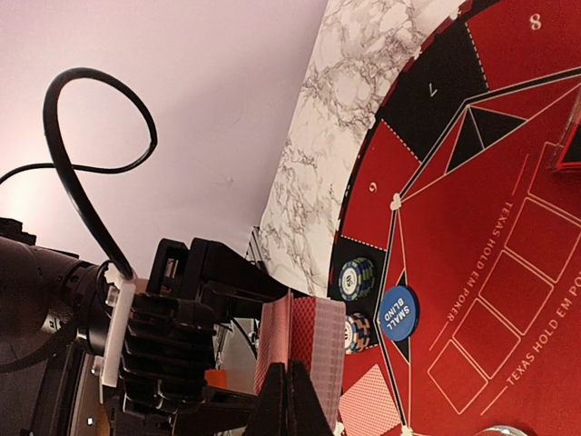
**Question:** To bring the all-in triangle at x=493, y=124 into the middle of the view after focusing on the blue disc, should I tell the operator to pan right or left?
**Answer:** right

**Question:** In image pixels, stepping by dx = x of the blue disc minus x of the all-in triangle moves you which way, right or left?
**Answer:** left

